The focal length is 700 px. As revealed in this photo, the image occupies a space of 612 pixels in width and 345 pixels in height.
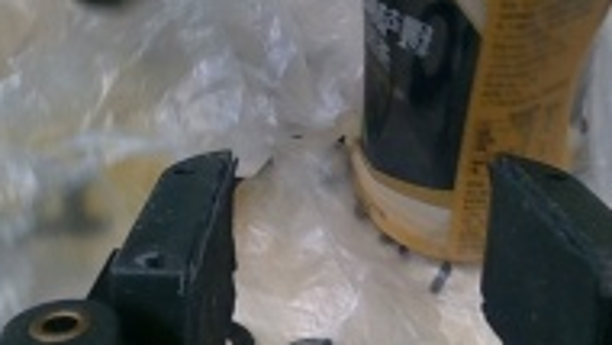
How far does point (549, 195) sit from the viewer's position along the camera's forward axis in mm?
88

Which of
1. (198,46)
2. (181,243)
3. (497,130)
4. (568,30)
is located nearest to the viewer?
(181,243)

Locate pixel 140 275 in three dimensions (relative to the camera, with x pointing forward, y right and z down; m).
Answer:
(0.071, -0.017, 0.010)

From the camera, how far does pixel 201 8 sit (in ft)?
0.778

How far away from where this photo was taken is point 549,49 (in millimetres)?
131

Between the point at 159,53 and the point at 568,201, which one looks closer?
the point at 568,201

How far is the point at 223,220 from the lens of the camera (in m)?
0.089

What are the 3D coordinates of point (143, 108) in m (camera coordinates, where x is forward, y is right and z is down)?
(0.224, -0.052, -0.021)

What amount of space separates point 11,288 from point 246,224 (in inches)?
2.79

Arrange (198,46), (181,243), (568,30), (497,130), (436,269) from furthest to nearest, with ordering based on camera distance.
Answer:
(198,46) → (436,269) → (497,130) → (568,30) → (181,243)

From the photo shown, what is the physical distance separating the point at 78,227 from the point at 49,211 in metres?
0.011

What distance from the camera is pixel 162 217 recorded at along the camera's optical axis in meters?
0.083

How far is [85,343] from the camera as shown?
65 millimetres

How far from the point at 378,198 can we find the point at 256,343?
0.164 ft

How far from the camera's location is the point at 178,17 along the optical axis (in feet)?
0.772

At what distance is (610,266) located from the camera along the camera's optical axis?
0.073 metres

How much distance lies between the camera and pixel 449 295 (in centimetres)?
18.9

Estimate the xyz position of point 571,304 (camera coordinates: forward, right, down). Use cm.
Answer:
(7.7, 2.9, 1.4)

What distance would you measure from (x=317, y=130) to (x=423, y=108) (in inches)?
2.66

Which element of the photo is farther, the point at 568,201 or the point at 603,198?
the point at 603,198

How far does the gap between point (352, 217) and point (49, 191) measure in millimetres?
94

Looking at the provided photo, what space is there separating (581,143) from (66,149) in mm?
159
